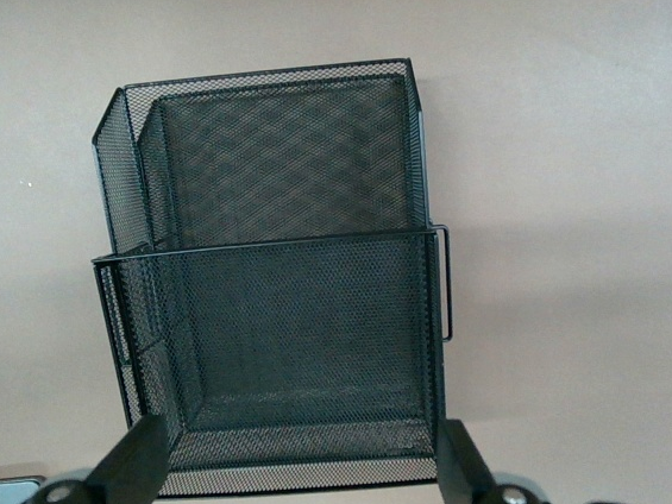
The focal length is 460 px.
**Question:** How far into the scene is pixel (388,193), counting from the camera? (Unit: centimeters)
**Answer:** 46.5

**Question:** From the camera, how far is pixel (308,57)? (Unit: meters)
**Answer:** 0.445

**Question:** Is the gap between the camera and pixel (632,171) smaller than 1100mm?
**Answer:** Yes.

